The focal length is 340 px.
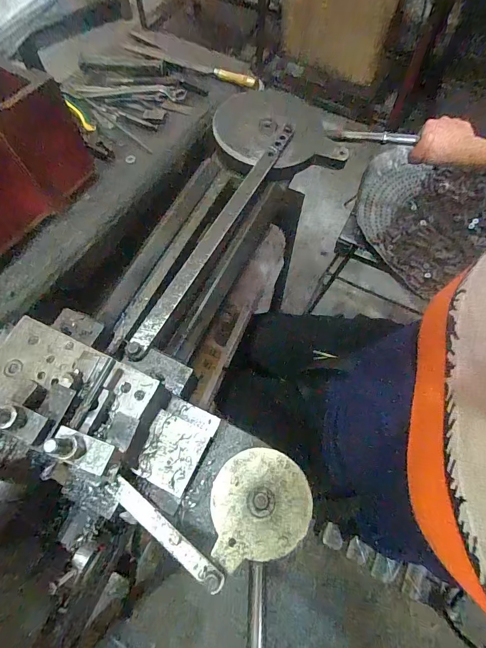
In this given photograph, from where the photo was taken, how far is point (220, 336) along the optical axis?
58.4 centimetres

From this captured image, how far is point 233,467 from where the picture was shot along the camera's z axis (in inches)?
13.55

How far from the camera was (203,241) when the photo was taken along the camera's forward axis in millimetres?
476

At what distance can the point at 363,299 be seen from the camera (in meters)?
1.368

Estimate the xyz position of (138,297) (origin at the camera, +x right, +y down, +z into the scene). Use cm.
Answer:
(-15.0, -3.8, 49.0)

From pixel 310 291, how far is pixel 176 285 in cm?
92.5

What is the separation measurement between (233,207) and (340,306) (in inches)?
38.68

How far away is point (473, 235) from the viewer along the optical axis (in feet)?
2.153

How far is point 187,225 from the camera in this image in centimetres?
54.0

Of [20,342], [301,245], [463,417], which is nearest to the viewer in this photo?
[463,417]

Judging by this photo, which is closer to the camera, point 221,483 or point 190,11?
point 221,483

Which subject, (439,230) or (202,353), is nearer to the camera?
(202,353)

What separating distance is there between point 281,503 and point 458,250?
568 millimetres

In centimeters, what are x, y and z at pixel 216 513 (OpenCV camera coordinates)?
(-2.6, 18.4, 33.1)

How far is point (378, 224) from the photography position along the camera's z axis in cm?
69.7

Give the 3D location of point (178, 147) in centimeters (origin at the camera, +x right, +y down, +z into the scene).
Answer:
(-11.6, -31.6, 61.2)

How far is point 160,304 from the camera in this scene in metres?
0.439

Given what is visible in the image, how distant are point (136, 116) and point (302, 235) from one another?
39.10 inches

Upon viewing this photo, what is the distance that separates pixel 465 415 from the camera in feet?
0.762

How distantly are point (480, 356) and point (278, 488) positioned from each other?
217mm

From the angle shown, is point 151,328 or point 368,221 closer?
point 151,328

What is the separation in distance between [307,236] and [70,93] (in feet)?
3.482

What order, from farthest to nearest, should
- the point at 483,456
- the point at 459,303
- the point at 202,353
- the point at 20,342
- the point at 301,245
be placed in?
the point at 301,245, the point at 202,353, the point at 20,342, the point at 459,303, the point at 483,456
